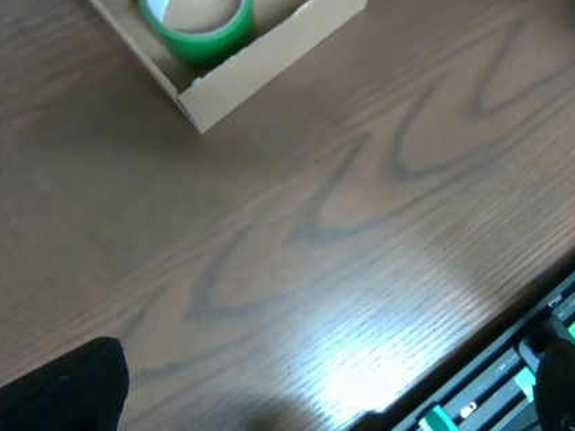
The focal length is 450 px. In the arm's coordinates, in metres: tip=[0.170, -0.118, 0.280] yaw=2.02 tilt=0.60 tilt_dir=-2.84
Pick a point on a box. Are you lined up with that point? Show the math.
Box: at (284, 48)
Going straight down, the gripper lands at: (293, 291)
Error right in the image ~ -0.013 m
Error up in the image ~ 0.193 m
Image right, in the arm's axes = (cos(yaw), sin(yaw)) = (cos(2.02), sin(2.02)) = (-0.434, 0.901)
Image up, in the arm's axes = (-sin(yaw), cos(yaw)) = (-0.901, -0.434)
Move = error right * image right + error up * image up = -0.013 * (-0.434, 0.901) + 0.193 * (-0.901, -0.434) = (-0.168, -0.095) m
Target = tip + move = (0.170, -0.118) + (-0.168, -0.095) = (0.002, -0.213) m
Distance to move = sqrt((-0.168)**2 + (-0.095)**2) = 0.193 m
Lined up (within 0.02 m)? 0.193 >= 0.02, so no
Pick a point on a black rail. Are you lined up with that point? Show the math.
Black rail: at (549, 331)
Going straight down, the gripper lands at: (293, 291)
Error right in the image ~ 0.211 m
Error up in the image ~ -0.031 m
Image right, in the arm's axes = (cos(yaw), sin(yaw)) = (cos(2.02), sin(2.02)) = (-0.434, 0.901)
Image up, in the arm's axes = (-sin(yaw), cos(yaw)) = (-0.901, -0.434)
Move = error right * image right + error up * image up = 0.211 * (-0.434, 0.901) + (-0.031) * (-0.901, -0.434) = (-0.064, 0.204) m
Target = tip + move = (0.170, -0.118) + (-0.064, 0.204) = (0.106, 0.086) m
Distance to move = sqrt((-0.064)**2 + 0.204**2) = 0.214 m
Lined up (within 0.02 m)? 0.214 >= 0.02, so no
